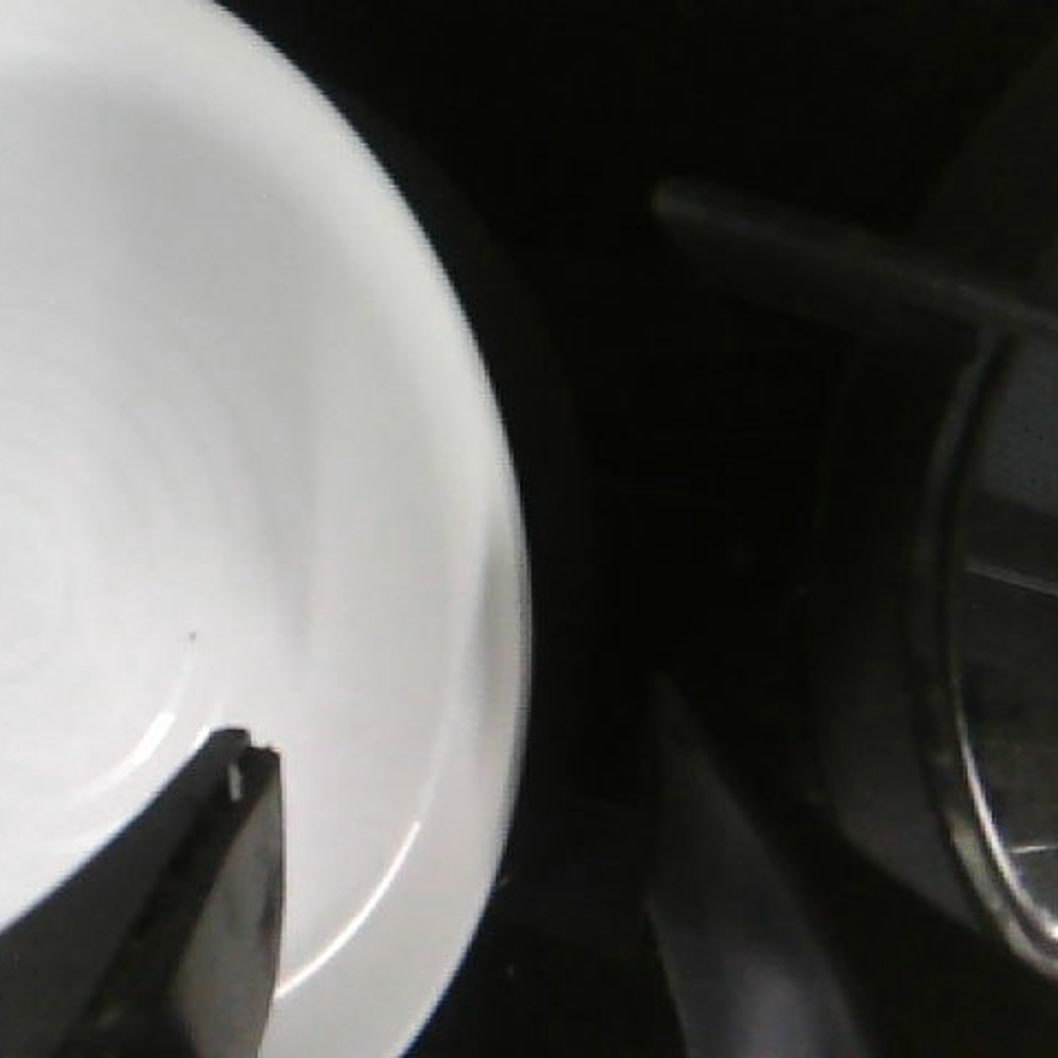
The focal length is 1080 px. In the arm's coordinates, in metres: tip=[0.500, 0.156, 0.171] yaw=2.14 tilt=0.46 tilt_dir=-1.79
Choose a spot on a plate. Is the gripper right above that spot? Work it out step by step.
Plate: at (122, 446)
Spot straight below the gripper: (514, 754)
Error right in the image ≈ -0.064 m
Error up in the image ≈ 0.041 m
Image right, in the arm's axes = (cos(yaw), sin(yaw)) = (cos(2.14), sin(2.14)) = (-0.539, 0.842)
Image up, in the arm's axes = (-sin(yaw), cos(yaw)) = (-0.842, -0.539)
Move = error right × image right + error up × image up = -0.064 × (-0.539, 0.842) + 0.041 × (-0.842, -0.539) = (0.000, -0.076) m
Target = tip + move = (0.500, 0.156) + (0.000, -0.076) = (0.500, 0.080) m
Distance to move = √(0.000² + (-0.076)²) = 0.076 m
Lined up (within 0.02 m)? 0.076 ≥ 0.02, so no
